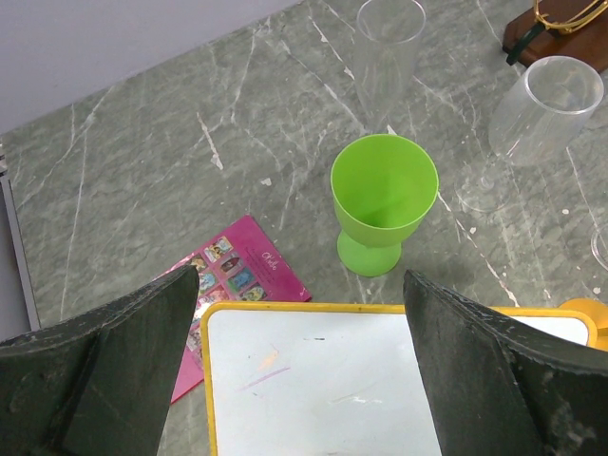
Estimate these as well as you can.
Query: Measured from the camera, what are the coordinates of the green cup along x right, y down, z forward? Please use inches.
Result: (3.0, -1.9, 13.8)
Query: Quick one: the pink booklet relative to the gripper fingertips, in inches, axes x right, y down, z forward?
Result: (-3.0, 0.9, 11.5)
